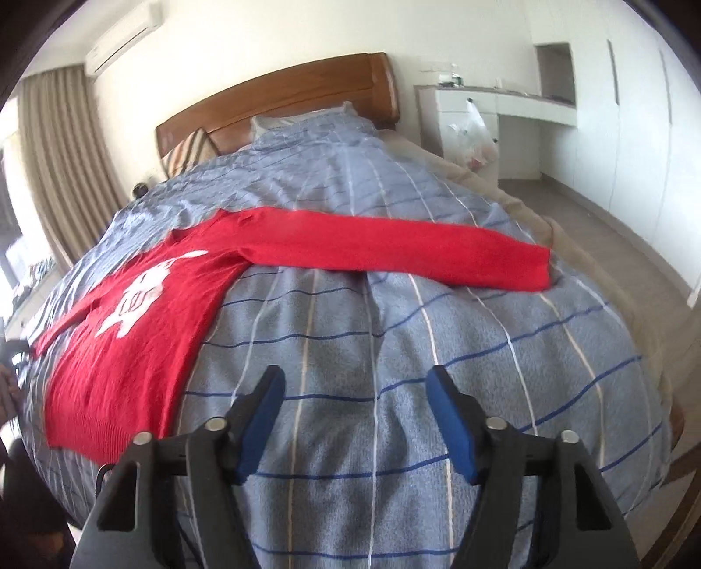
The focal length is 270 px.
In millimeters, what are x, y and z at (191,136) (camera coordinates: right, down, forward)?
(-1137, -1146, 1371)

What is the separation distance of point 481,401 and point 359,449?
0.074m

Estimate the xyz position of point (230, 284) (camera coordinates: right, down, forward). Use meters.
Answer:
(-0.135, -0.018, 0.274)

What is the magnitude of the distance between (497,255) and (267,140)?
4.840ft

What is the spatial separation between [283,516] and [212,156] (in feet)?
6.626

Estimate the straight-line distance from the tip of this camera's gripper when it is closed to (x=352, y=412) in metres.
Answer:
0.044

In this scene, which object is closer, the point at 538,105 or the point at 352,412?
the point at 352,412

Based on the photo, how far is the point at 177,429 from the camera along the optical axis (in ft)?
0.493

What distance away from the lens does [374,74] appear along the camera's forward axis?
1289 millimetres

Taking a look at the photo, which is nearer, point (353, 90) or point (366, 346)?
point (366, 346)

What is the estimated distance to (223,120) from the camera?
138.0 cm

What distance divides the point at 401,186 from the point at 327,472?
1.210ft

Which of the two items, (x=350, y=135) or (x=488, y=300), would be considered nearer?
(x=488, y=300)

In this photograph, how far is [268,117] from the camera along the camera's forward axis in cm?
133.3

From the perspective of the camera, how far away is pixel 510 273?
20.3 centimetres

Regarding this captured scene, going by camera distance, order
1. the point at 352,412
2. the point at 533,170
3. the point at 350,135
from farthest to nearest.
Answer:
the point at 533,170 > the point at 350,135 > the point at 352,412

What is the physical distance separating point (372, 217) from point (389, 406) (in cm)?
23.7

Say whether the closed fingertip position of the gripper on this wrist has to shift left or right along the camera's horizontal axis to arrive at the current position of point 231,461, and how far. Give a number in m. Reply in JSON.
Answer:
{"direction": "left", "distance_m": 0.035}

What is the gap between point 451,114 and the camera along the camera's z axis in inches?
47.39

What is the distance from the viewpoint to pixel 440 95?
1.139 m

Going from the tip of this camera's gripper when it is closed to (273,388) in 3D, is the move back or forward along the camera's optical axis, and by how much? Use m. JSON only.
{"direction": "back", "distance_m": 0.030}

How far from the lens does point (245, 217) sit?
0.428m

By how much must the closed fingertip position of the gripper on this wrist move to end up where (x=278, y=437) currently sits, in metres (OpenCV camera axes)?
(-0.047, 0.046, 0.015)

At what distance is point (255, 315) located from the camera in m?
0.229

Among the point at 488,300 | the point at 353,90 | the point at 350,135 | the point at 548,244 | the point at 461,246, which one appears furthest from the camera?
the point at 353,90

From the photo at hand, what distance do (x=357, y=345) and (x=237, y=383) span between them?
0.302 feet

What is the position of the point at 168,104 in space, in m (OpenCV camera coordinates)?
(-1.411, -1.494, 1.268)
